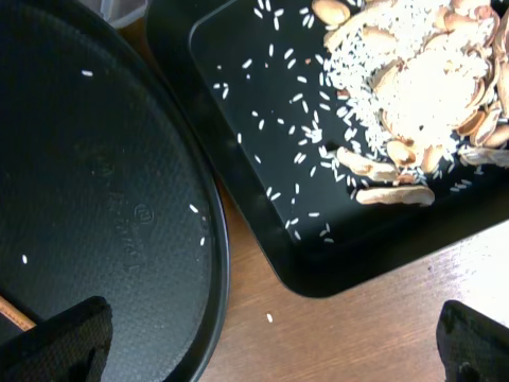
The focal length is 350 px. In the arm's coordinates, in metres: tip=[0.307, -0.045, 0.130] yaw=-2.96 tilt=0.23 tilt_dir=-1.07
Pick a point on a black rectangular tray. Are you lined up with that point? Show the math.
Black rectangular tray: at (208, 33)
Where the gripper would land: (289, 201)
Gap right in the picture: about -0.050 m
Gap up in the picture: about 0.103 m
Picture right, in the arm's axes = (cos(yaw), sin(yaw)) = (cos(-2.96), sin(-2.96)) = (-0.984, -0.181)
Picture up, in the arm's axes = (-sin(yaw), cos(yaw)) = (0.181, -0.984)
Move = gap right * picture right + gap up * picture up = -0.050 * (-0.984, -0.181) + 0.103 * (0.181, -0.984) = (0.068, -0.092) m
Goal = tip + move = (0.307, -0.045) + (0.068, -0.092) = (0.375, -0.137) m
Length of the move = sqrt(0.068^2 + (-0.092)^2) = 0.114 m
Lined up (within 0.02 m)? 0.114 >= 0.02, so no
